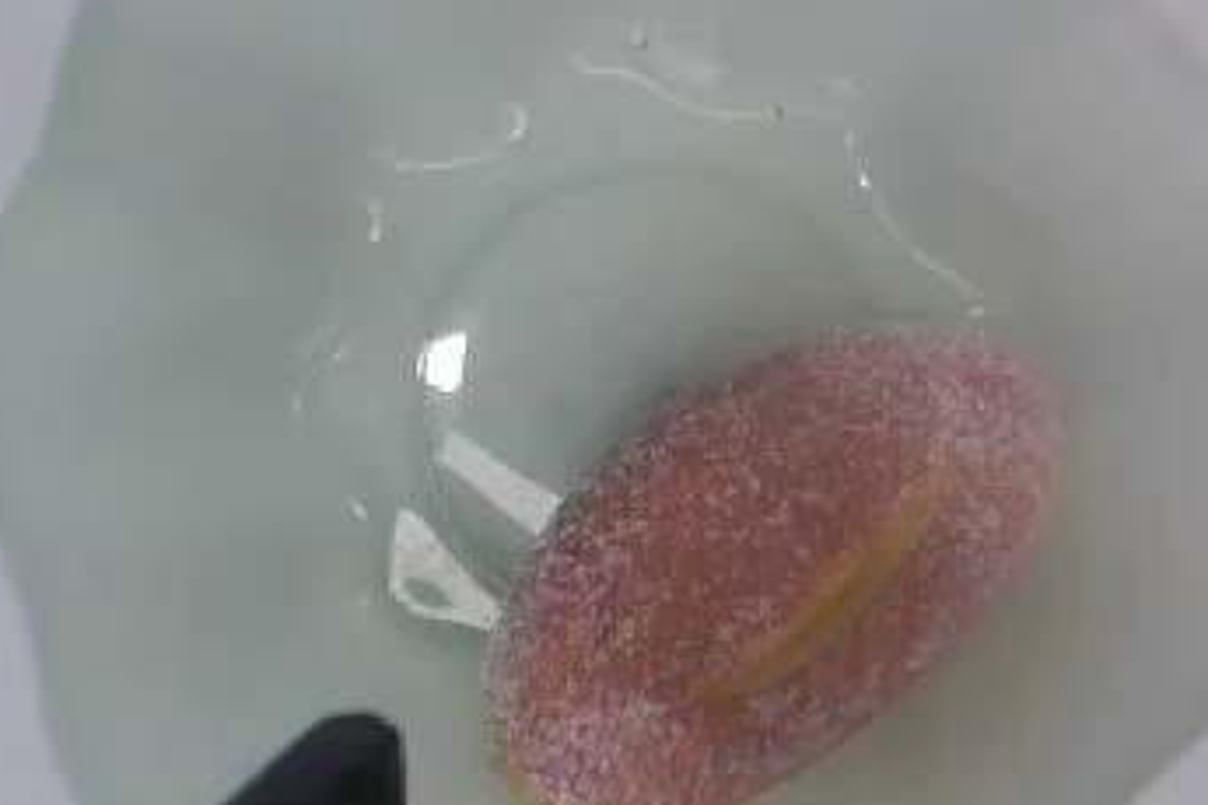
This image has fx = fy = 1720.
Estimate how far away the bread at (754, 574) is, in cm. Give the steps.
Actual size ≈ 11.1 cm
Edge pixels: (530, 799), (988, 341)
Size in the image = √((988 − 530)² + (799 − 341)²) = 648 px
Distance from the camera = focal length × actual size / size in the image = 1720 × 11.1 / 648 = 29.5 cm
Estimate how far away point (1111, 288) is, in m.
0.307
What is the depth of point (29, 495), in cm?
27.1
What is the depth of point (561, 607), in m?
0.276
